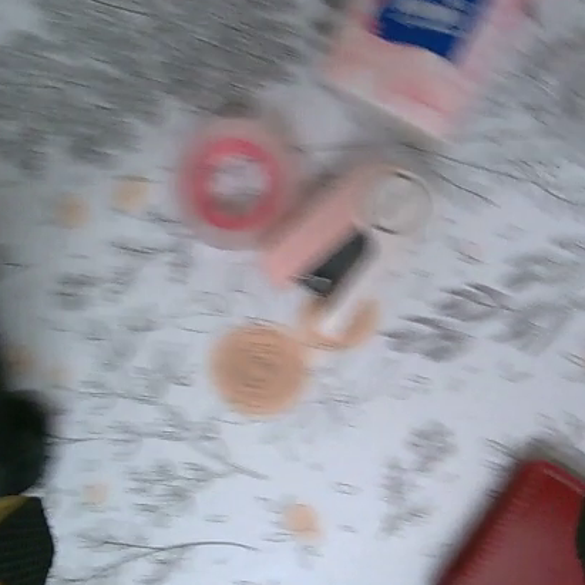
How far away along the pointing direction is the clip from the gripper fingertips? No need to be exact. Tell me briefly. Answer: 119mm forward.
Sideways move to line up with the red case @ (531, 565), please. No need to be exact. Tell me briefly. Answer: Probably 86mm to the right.
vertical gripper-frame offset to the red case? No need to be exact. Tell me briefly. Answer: Just 108mm down.
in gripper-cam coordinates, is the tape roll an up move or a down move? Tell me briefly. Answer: Move the hand up.
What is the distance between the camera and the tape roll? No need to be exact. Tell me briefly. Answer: The camera is 223mm from the tape roll.
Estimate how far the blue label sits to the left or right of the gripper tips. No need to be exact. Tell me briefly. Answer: 39mm to the right.
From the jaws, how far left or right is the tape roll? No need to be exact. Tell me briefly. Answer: Approximately 30mm to the left.
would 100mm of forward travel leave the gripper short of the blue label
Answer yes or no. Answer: yes
